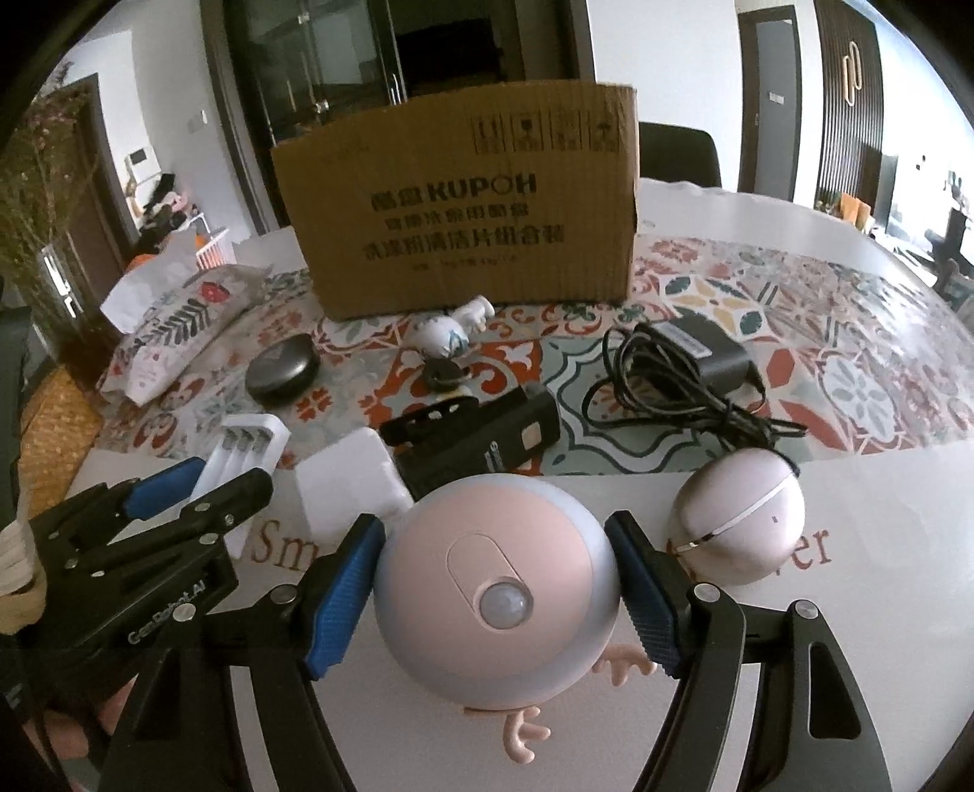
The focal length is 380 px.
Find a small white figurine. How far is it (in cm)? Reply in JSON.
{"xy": [441, 336], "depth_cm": 20.8}
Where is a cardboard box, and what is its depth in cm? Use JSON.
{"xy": [502, 194], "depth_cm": 18.7}
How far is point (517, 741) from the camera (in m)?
0.079
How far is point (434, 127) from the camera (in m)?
0.158
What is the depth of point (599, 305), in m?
0.246
